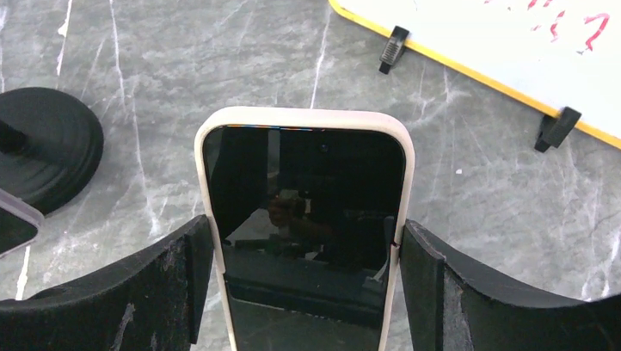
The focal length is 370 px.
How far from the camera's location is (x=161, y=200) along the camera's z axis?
0.292 m

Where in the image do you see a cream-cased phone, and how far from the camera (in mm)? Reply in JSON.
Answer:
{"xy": [304, 195], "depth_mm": 133}

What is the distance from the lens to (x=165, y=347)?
98 mm

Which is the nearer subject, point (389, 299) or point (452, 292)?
point (452, 292)

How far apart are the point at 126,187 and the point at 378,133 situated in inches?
9.54

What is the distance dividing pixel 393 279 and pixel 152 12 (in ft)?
1.145

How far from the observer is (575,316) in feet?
0.141

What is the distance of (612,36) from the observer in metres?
0.261

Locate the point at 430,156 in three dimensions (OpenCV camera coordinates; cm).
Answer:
(10.0, -1.6, 30.7)

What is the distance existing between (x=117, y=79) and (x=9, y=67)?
0.321 feet

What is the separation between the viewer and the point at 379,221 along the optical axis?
0.134m

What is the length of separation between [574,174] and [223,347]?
1.009 feet

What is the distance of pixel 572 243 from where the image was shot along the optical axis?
0.278 meters

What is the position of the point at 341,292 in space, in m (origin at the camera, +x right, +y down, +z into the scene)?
(0.013, 0.048, 0.152)

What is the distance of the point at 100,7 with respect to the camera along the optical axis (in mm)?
369

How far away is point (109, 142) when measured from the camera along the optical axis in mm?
312

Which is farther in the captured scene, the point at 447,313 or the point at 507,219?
the point at 507,219

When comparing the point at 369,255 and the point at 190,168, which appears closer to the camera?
the point at 369,255
